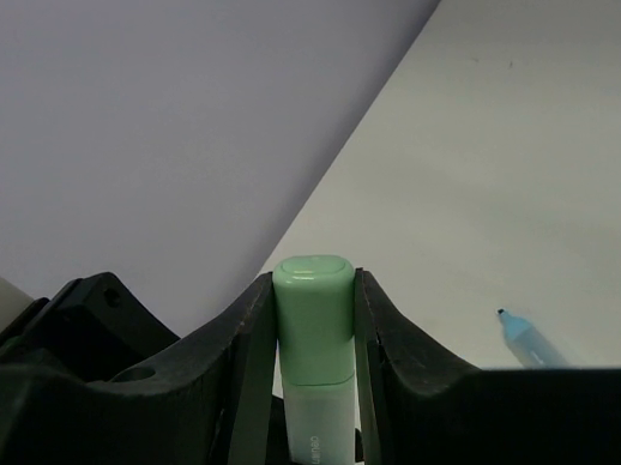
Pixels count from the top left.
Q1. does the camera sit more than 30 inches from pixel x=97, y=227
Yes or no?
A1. No.

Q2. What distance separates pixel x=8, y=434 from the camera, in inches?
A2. About 1.3 inches.

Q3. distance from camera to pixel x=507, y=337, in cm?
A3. About 37.4 centimetres.

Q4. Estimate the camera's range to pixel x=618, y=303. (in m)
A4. About 0.336 metres.

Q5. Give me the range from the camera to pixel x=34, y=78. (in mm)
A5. About 472 millimetres.

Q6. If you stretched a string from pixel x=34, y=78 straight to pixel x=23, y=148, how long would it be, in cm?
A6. About 7.0 centimetres.

